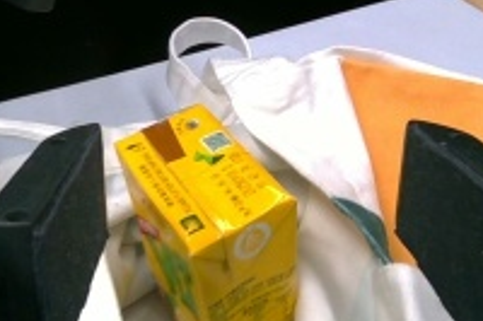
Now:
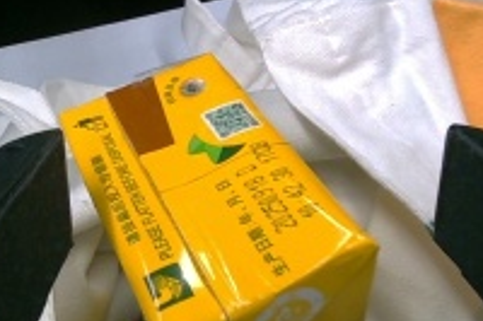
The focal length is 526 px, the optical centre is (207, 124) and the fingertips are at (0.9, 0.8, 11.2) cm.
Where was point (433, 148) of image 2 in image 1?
[342, 157]
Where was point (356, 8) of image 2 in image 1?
[290, 69]
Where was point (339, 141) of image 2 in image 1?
[283, 156]
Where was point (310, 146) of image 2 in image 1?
[266, 160]
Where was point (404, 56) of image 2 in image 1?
[323, 99]
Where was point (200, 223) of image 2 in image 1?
[204, 195]
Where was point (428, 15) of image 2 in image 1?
[338, 72]
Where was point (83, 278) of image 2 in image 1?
[117, 257]
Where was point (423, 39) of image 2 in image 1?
[335, 88]
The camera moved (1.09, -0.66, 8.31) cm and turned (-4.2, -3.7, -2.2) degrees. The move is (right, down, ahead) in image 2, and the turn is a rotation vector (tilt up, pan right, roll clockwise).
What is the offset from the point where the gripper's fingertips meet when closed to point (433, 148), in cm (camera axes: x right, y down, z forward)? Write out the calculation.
Match in image 1: (342, 157)
Lens distortion: small
Without the rotation = (342, 157) rotated by (4.2, 3.7, 2.2) degrees = (378, 125)
Shift in x = 378 - 433 = -55 px
Pixels from centre = 378 - 207 = 171 px
Depth = (focal length * move right - pixels from centre * move ahead) / shift = (526 * 1.09 - 171 * 8.31) / (-55) = (573.34 - 1421.01) / (-55) = -847.67 / (-55) = 15.4 cm
Right of the camera = (x - centre x) * depth / focal length = (433 - 207) * 15.4 / 526 = 6.6 cm
Down from the camera = (y - centre y) * depth / focal length = (148 - 124) * 15.4 / 526 = 0.7 cm
Offset = (right, down, depth) - fingertips = (6.6, 0.7, 15.4) - (0.9, 0.8, 11.2) = (5.7, -0.1, 4.2) cm
Between the fingers? no
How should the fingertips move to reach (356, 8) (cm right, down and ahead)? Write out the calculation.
Match in image 1: (290, 69)
Lens distortion: small
Without the rotation = (290, 69) rotated by (4.2, 3.7, 2.2) degrees = (329, 33)
Shift in x = 329 - 356 = -27 px
Pixels from centre = 329 - 207 = 122 px
Depth = (focal length * move right - pixels from centre * move ahead) / shift = (526 * 1.09 - 122 * 8.31) / (-27) = (573.34 - 1013.82) / (-27) = -440.48 / (-27) = 16.3 cm
Right of the camera = (x - centre x) * depth / focal length = (356 - 207) * 16.3 / 526 = 4.6 cm
Down from the camera = (y - centre y) * depth / focal length = (8 - 124) * 16.3 / 526 = -3.6 cm
Offset = (right, down, depth) - fingertips = (4.6, -3.6, 16.3) - (0.9, 0.8, 11.2) = (3.7, -4.4, 5.1) cm
Between the fingers? no
